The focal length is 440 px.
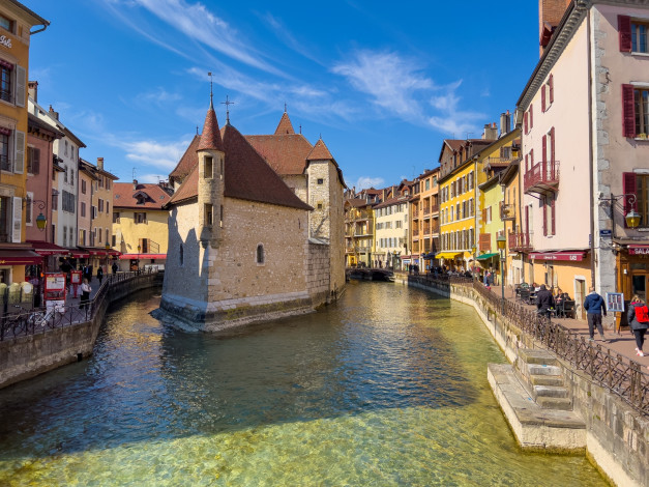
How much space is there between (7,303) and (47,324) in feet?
5.95

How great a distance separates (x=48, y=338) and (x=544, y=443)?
44.0ft

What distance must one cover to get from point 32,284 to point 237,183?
32.9ft

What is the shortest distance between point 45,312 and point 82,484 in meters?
8.79

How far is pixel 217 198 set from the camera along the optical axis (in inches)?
827

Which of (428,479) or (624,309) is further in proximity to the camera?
(624,309)

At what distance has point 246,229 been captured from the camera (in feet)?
75.0

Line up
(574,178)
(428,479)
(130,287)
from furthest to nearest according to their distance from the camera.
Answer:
(130,287) > (574,178) > (428,479)

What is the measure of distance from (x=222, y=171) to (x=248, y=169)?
3.47 m

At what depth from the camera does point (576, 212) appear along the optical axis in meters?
15.7

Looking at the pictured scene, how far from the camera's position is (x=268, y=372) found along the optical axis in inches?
551

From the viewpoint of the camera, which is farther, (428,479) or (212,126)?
(212,126)

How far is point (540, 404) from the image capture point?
8.98 meters

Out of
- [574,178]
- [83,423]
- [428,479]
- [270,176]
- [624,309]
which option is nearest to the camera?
[428,479]

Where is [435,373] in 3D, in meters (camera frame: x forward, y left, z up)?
(13.73, -3.44, -4.04)

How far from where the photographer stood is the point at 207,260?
20938 mm

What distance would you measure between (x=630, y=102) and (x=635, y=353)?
27.1ft

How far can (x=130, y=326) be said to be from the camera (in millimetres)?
22000

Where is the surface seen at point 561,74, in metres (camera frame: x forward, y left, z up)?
(17.08, -9.17, 6.55)

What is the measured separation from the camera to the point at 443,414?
10320 mm

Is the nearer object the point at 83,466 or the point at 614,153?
the point at 83,466

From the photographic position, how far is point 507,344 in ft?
50.7

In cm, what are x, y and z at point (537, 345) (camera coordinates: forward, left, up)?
(1154, -557, -266)
